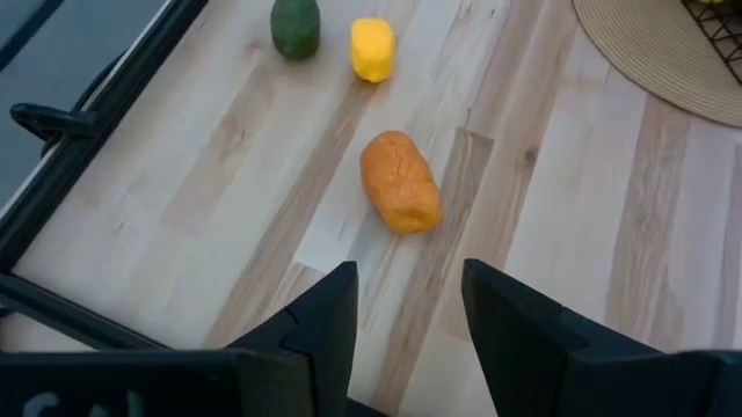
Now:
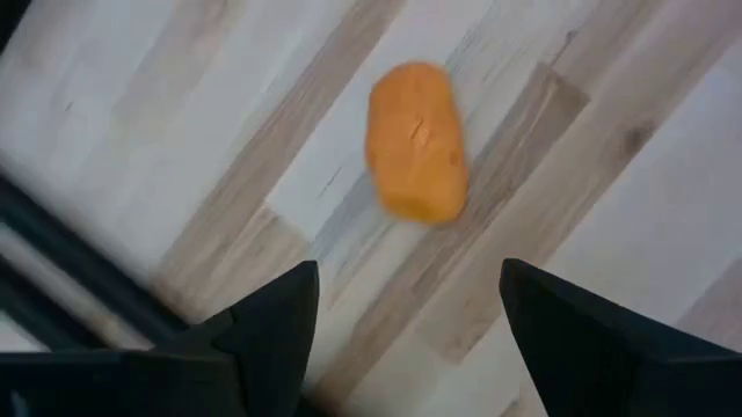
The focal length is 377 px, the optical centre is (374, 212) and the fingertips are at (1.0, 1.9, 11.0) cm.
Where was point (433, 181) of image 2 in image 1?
[419, 193]
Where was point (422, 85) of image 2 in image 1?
[395, 140]
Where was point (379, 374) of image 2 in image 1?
[422, 374]
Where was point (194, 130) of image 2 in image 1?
[228, 219]
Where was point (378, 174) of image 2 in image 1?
[381, 200]
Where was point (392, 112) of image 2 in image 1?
[380, 160]
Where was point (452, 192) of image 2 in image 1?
[433, 201]
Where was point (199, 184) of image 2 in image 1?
[238, 258]
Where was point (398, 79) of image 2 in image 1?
[378, 141]
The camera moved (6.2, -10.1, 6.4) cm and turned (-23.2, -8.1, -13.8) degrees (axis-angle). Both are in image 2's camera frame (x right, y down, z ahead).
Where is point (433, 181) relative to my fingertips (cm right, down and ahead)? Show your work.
Same point in image 1: (419, 193)
Lens distortion: small
Without the rotation = (419, 193) rotated by (23.2, 8.1, 13.8) degrees = (506, 46)
Parallax in y = 46 − 181 = -135 px
Pixels from centre = 46 − 212 = -166 px
Depth = (focal length × move down − pixels from centre × move ahead) ÷ parallax = (377 × (-10.1) − (-166) × 6.4) ÷ (-135) = (-3807.7 − (-1062.4)) ÷ (-135) = -2745.3 ÷ (-135) = 20.3 cm
Right of the camera = (x − centre x) × depth ÷ focal length = (433 − 374) × 20.3 ÷ 377 = 3.2 cm
Down from the camera = (y − centre y) × depth ÷ focal length = (181 − 212) × 20.3 ÷ 377 = -1.7 cm
From the fingertips = (right, down, depth) − fingertips = (3.2, -1.7, 20.3) − (1.0, 1.9, 11.0) = (2.2, -3.6, 9.3) cm
Between the fingers? no
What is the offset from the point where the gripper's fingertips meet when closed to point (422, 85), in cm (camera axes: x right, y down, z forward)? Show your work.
Same point in image 1: (395, 140)
Lens distortion: small
Without the rotation = (395, 140) rotated by (23.2, 8.1, 13.8) degrees = (500, -28)
Parallax in y = -28 − 85 = -113 px
Pixels from centre = -28 − 212 = -240 px
Depth = (focal length × move down − pixels from centre × move ahead) ÷ parallax = (377 × (-10.1) − (-240) × 6.4) ÷ (-113) = (-3807.7 − (-1536)) ÷ (-113) = -2271.7 ÷ (-113) = 20.1 cm
Right of the camera = (x − centre x) × depth ÷ focal length = (422 − 374) × 20.1 ÷ 377 = 2.6 cm
Down from the camera = (y − centre y) × depth ÷ focal length = (85 − 212) × 20.1 ÷ 377 = -6.8 cm
From the fingertips = (right, down, depth) − fingertips = (2.6, -6.8, 20.1) − (1.0, 1.9, 11.0) = (1.6, -8.7, 9.1) cm
Between the fingers? no
